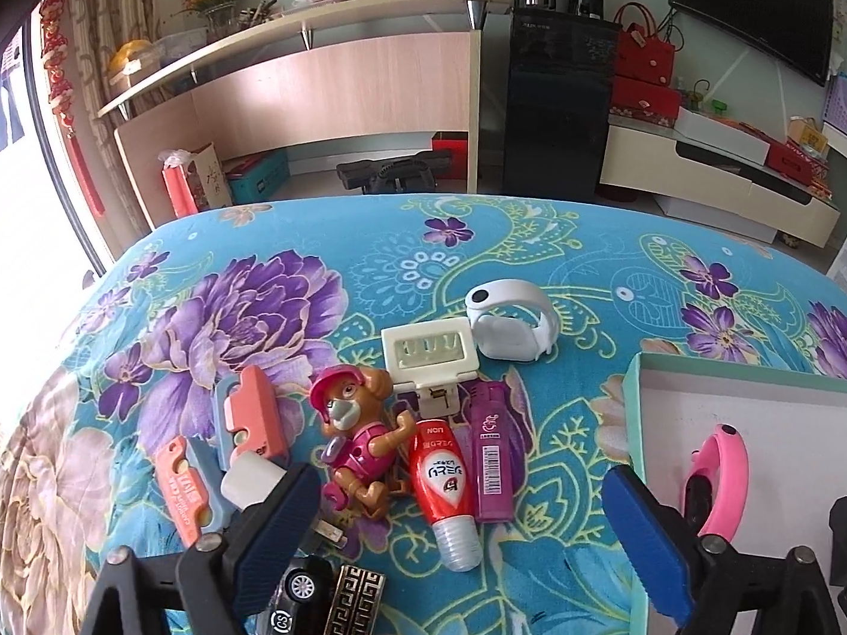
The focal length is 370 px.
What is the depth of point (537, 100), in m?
0.900
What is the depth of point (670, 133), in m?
0.973
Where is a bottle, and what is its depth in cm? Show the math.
Position in the image: (436, 464)
Endpoints: (418, 502), (471, 489)
Span in the image = √((471 − 418)² + (502 − 489)²) = 55 px
Actual span ≈ 2.5 cm
Distance from the camera = focal length × actual span ÷ span in the image = 370 × 2.5 ÷ 55 = 16.8 cm
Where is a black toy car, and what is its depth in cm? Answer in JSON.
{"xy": [293, 623], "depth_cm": 10.5}
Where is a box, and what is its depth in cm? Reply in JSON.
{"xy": [257, 175], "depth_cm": 121.6}
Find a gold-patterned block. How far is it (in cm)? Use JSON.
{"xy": [340, 631], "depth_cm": 11.8}
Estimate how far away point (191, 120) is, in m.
0.974
